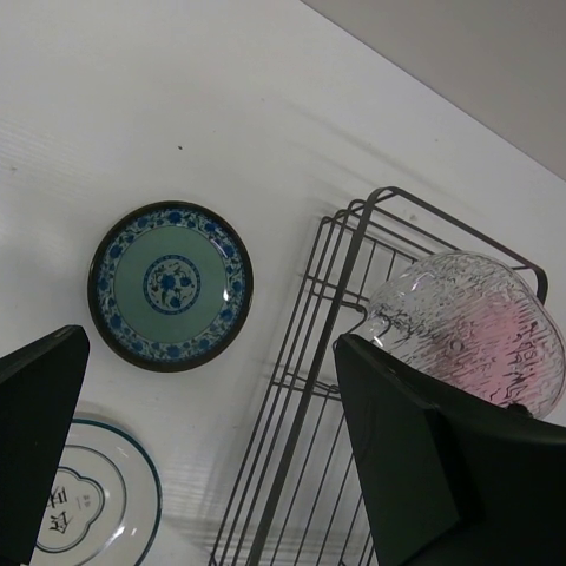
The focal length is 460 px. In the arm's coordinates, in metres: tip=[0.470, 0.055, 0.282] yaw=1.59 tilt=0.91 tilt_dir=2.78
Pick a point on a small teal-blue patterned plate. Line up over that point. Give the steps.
Small teal-blue patterned plate: pixel (171, 277)
Spot straight below the gripper: (88, 290)
Error right in the picture ≈ 0.074 m
Error up in the picture ≈ 0.009 m
Picture right, in the arm's axes = (cos(yaw), sin(yaw)) = (cos(1.59), sin(1.59)) = (-0.019, 1.000)
Picture up, in the arm's axes = (-sin(yaw), cos(yaw)) = (-1.000, -0.019)
Move = error right × picture right + error up × picture up = 0.074 × (-0.019, 1.000) + 0.009 × (-1.000, -0.019) = (-0.010, 0.074) m
Target = tip + move = (0.470, 0.055) + (-0.010, 0.074) = (0.460, 0.129) m
Distance to move = √((-0.010)² + 0.074²) = 0.075 m
Lined up before moving (within 0.02 m)? 0.075 ≥ 0.02, so no
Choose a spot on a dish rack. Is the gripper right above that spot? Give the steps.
Dish rack: pixel (294, 512)
Spot straight below the gripper: (88, 290)
Error right in the picture ≈ 0.215 m
Error up in the picture ≈ -0.249 m
Picture right, in the arm's axes = (cos(yaw), sin(yaw)) = (cos(1.59), sin(1.59)) = (-0.019, 1.000)
Picture up, in the arm's axes = (-sin(yaw), cos(yaw)) = (-1.000, -0.019)
Move = error right × picture right + error up × picture up = 0.215 × (-0.019, 1.000) + (-0.249) × (-1.000, -0.019) = (0.245, 0.220) m
Target = tip + move = (0.470, 0.055) + (0.245, 0.220) = (0.715, 0.275) m
Distance to move = √(0.245² + 0.220²) = 0.329 m
Lined up (within 0.02 m)? 0.329 ≥ 0.02, so no
